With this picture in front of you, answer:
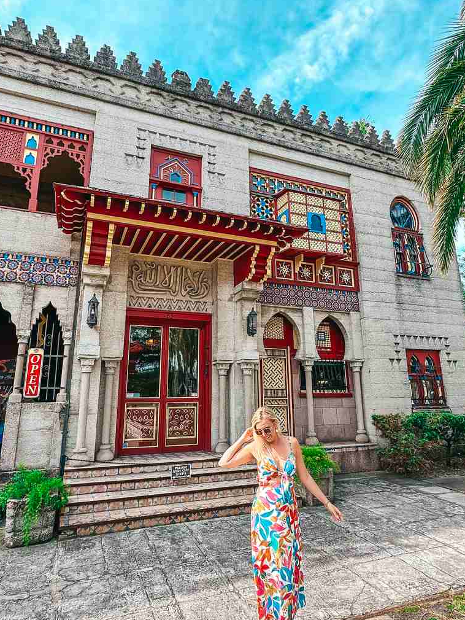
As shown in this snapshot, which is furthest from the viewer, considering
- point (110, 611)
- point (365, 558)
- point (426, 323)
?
point (426, 323)

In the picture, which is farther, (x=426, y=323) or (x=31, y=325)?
(x=426, y=323)

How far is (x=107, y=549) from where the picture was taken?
552 centimetres

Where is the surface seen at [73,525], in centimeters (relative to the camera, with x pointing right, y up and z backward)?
(-231, -308, -595)

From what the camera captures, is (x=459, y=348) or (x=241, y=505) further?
(x=459, y=348)

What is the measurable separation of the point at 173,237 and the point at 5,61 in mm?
5662

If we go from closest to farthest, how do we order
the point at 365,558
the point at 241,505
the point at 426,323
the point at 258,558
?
the point at 258,558 < the point at 365,558 < the point at 241,505 < the point at 426,323

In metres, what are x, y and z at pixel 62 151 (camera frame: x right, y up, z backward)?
(-3.84, 3.61, -8.82)

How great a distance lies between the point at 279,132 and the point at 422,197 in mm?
5493

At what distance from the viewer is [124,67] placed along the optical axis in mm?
9713

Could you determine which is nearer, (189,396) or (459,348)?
(189,396)

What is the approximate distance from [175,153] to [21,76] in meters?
3.69

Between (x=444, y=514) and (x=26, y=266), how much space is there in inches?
351

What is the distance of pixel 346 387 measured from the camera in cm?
1117

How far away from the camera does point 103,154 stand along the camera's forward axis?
892cm

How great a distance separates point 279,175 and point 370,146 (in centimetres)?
375

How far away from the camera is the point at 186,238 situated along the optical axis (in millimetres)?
8065

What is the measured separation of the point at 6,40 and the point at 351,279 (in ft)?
33.7

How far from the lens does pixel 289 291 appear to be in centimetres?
1053

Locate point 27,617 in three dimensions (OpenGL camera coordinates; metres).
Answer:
(-1.95, -2.90, -3.95)

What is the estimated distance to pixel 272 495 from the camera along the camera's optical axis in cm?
338

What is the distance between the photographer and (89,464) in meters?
7.23

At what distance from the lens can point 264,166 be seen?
1094cm
